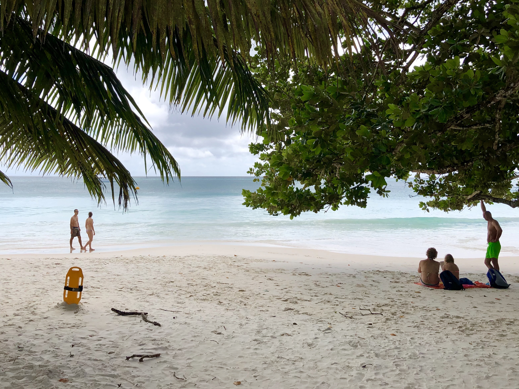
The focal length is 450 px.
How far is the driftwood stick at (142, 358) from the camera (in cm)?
439.8
